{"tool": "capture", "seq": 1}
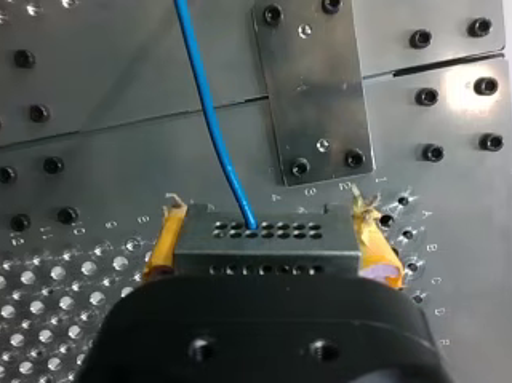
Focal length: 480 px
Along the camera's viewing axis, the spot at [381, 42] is 27 cm out.
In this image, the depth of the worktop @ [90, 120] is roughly 28 cm.
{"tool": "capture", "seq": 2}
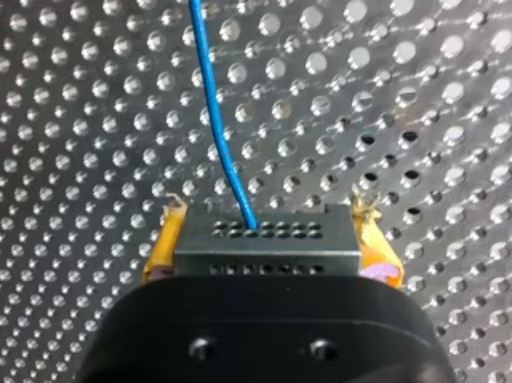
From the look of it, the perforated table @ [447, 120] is 22 cm from the camera.
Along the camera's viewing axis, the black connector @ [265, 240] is 11 cm out.
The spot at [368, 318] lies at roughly 8 cm from the camera.
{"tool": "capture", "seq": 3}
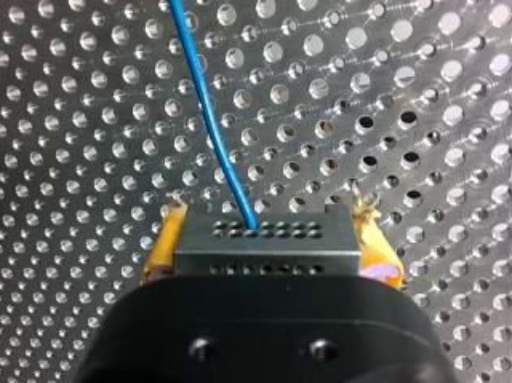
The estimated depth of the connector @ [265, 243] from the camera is 11 cm.
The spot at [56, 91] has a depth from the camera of 28 cm.
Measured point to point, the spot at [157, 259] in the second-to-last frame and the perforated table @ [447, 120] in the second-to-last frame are 16 cm apart.
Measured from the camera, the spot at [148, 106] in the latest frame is 27 cm away.
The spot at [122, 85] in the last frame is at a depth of 27 cm.
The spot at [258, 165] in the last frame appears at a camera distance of 26 cm.
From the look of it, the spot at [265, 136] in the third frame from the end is 28 cm from the camera.
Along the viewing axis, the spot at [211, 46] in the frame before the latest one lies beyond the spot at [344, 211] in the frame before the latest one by 12 cm.
